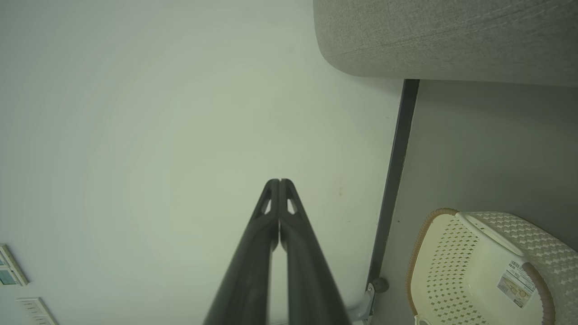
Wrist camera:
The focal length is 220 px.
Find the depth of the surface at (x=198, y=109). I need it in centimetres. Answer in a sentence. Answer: From the lens, the surface at (x=198, y=109) is about 55.9 centimetres away.
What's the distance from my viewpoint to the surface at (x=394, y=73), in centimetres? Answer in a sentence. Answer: Looking through the camera, the surface at (x=394, y=73) is about 31.2 centimetres away.
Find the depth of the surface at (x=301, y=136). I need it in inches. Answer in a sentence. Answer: The range from the camera to the surface at (x=301, y=136) is 25.0 inches.
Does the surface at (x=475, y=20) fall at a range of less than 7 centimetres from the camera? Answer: No.
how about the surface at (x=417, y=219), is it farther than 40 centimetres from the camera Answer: Yes.
